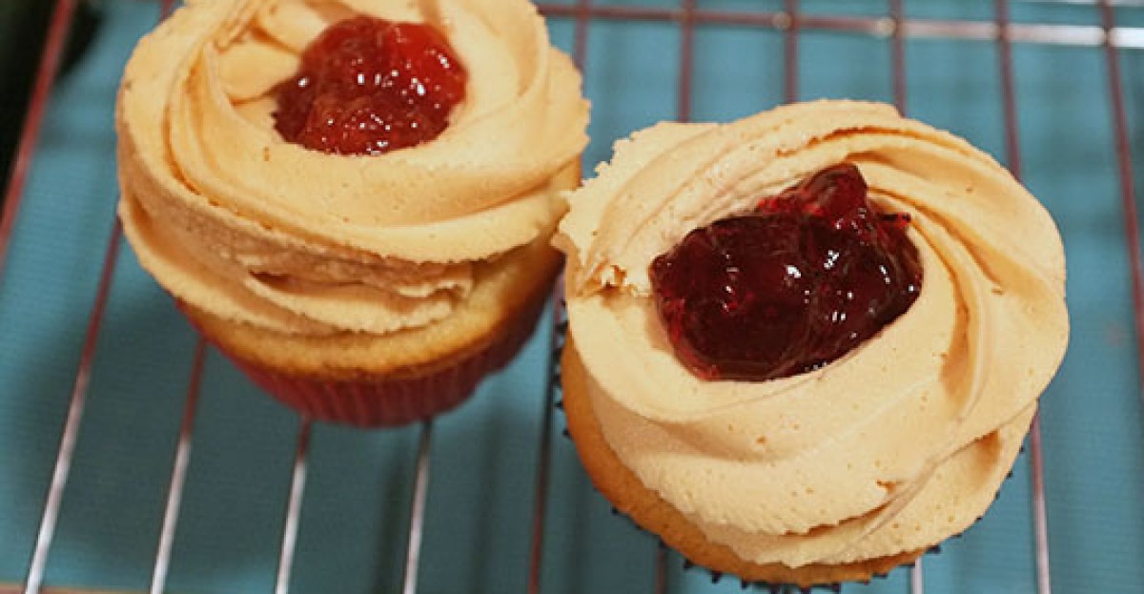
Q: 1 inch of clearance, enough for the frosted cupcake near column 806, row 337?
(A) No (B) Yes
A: (A) No
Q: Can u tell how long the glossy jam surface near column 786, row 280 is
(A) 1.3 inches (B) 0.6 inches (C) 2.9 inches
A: (A) 1.3 inches
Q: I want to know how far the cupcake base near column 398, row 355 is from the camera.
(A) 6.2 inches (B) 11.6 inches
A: (B) 11.6 inches
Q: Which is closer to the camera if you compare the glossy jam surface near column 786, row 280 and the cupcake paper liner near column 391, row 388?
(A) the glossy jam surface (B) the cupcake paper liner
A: (A) the glossy jam surface
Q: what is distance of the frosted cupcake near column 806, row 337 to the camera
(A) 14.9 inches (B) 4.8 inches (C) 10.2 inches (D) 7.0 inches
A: (C) 10.2 inches
